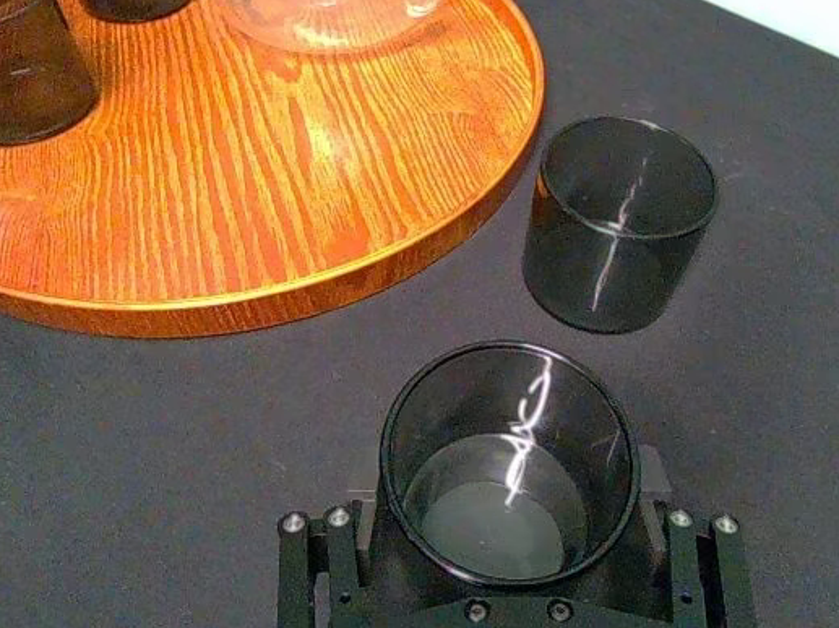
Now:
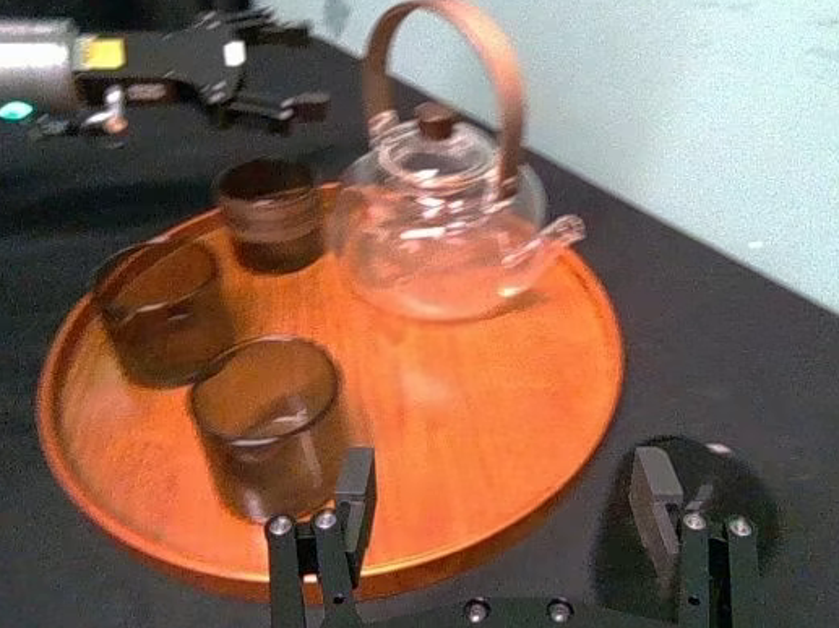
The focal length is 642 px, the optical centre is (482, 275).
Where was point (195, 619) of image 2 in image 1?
[89, 357]
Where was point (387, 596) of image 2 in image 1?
[303, 318]
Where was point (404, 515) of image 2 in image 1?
[316, 240]
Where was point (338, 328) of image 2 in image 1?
[221, 73]
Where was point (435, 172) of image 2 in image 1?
out of view
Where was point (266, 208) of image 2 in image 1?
out of view
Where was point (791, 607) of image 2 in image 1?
[724, 286]
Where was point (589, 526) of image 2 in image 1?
[518, 234]
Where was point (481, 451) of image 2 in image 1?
[396, 175]
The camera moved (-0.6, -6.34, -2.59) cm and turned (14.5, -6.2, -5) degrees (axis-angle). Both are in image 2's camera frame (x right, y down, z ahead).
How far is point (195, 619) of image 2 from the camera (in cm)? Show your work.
In image 1: (89, 357)
Lens distortion: small
Without the rotation = (89, 357) rotated by (-14.5, 6.2, 5) degrees = (147, 488)
Parallax in y = 488 − 619 = -131 px
Pixels from centre = 488 − 275 = 213 px
Depth = (focal length × move down − pixels from centre × move ahead) ÷ parallax = (642 × (-6.34) − 213 × (-2.59)) ÷ (-131) = (-4070.28 − (-551.67)) ÷ (-131) = -3518.61 ÷ (-131) = 26.9 cm
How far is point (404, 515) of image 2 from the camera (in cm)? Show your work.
In image 1: (316, 240)
Lens distortion: small
Without the rotation = (316, 240) rotated by (-14.5, 6.2, 5) degrees = (383, 392)
Parallax in y = 392 − 515 = -123 px
Pixels from centre = 392 − 275 = 117 px
Depth = (focal length × move down − pixels from centre × move ahead) ÷ parallax = (642 × (-6.34) − 117 × (-2.59)) ÷ (-123) = (-4070.28 − (-303.03)) ÷ (-123) = -3767.25 ÷ (-123) = 30.6 cm
